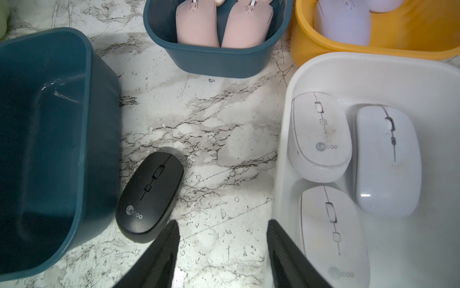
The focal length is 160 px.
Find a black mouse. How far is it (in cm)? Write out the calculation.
Position in the image: (151, 192)
Opposite edges: (126, 186), (173, 206)
Span in the image = √((173 - 126)² + (206 - 186)²) = 51 px
Physical span ≈ 6.0 cm
Depth = focal length · physical span / span in the image = 160 · 6.0 / 51 = 18.8 cm
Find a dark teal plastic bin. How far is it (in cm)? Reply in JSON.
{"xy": [60, 87], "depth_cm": 26.0}
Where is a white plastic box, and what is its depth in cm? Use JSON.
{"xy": [412, 244], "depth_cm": 16.5}
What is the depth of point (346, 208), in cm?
16.2
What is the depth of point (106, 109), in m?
0.201
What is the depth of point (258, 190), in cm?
19.5
